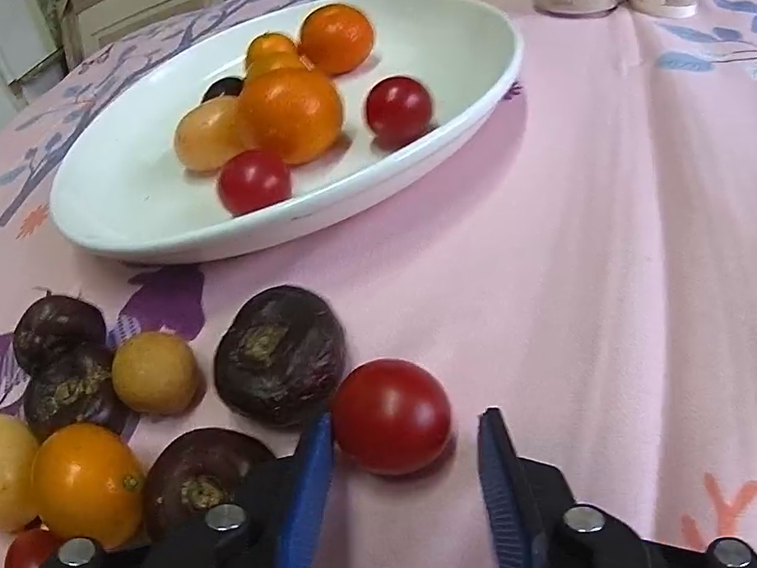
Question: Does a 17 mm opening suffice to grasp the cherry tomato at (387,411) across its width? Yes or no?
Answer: No

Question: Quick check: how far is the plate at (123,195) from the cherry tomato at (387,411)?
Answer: 202 mm

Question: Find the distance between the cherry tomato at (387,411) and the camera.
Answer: 115 mm

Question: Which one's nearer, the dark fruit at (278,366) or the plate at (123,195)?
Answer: The dark fruit

